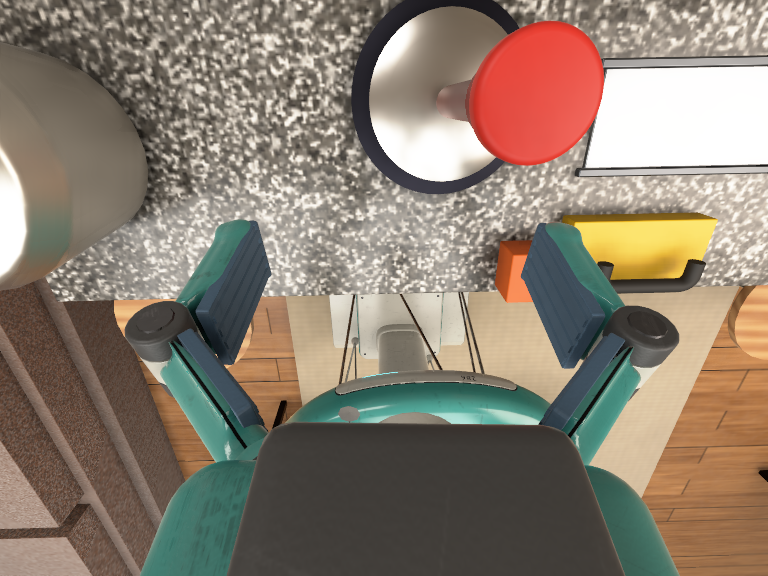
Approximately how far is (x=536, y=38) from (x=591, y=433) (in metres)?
0.137

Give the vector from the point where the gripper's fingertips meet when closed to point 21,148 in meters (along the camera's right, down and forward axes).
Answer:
(-0.252, -0.080, 0.115)

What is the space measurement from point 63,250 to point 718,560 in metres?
3.773

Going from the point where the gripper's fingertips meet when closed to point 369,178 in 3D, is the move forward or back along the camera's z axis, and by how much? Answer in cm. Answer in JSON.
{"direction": "forward", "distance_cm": 27.2}

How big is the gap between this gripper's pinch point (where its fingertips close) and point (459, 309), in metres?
1.243

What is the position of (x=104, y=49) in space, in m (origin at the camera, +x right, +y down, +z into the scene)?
(-0.266, -0.227, 0.350)

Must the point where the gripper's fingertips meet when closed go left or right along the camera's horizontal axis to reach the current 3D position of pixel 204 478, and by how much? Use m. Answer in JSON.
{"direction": "left", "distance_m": 0.031}

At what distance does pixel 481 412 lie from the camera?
50.9 centimetres

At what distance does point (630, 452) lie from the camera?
1.930 metres

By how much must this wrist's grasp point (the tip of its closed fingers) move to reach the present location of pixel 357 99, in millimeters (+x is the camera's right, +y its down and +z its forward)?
(-30, -169, 223)

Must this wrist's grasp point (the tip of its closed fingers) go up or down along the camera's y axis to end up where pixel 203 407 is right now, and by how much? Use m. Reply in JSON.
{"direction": "down", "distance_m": 0.041}

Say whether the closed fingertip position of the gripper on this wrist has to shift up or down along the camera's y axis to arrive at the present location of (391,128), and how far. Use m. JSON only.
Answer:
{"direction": "up", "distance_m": 0.135}

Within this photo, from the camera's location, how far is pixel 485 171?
0.391 metres

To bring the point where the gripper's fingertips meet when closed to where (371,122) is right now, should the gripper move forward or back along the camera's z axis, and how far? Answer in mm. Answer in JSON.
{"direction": "forward", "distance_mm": 231}

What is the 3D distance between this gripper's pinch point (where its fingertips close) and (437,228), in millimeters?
310

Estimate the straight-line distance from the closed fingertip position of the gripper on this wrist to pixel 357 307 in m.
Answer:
1.145

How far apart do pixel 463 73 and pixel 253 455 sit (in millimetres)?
352

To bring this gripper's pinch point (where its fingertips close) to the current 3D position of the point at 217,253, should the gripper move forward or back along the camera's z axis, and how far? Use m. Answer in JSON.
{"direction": "back", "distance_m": 0.023}

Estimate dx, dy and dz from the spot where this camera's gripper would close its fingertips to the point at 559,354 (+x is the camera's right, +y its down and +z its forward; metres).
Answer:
(0.048, 0.035, -0.025)

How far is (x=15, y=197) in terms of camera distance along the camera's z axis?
0.253m
